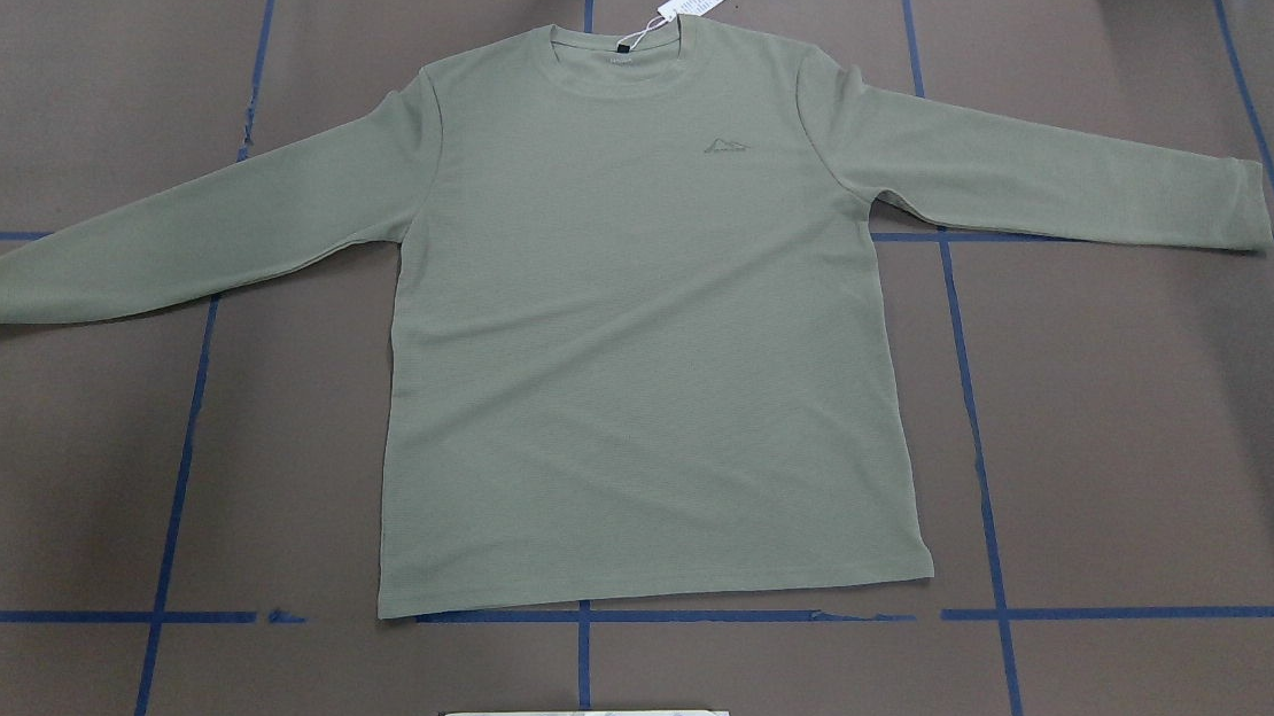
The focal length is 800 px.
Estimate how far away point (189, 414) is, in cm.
82.1
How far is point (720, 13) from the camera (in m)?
1.016
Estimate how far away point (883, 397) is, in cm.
83.0
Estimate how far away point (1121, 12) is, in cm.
102.4
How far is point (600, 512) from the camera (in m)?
0.789
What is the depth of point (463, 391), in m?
0.828
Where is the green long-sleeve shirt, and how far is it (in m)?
(641, 353), 0.852 m
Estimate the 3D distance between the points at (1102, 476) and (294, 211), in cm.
90.1
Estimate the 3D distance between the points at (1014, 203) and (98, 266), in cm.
102.4
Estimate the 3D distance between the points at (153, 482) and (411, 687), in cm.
32.9
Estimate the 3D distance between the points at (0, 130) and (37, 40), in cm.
13.0
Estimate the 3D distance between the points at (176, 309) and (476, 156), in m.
0.366
